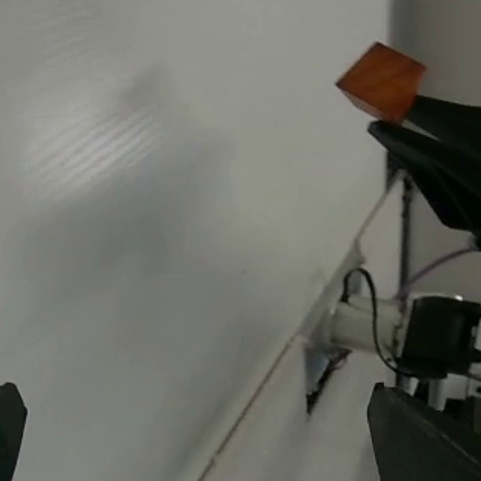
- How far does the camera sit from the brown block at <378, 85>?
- Maybe 28.5 centimetres.
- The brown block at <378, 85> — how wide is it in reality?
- 3.4 centimetres
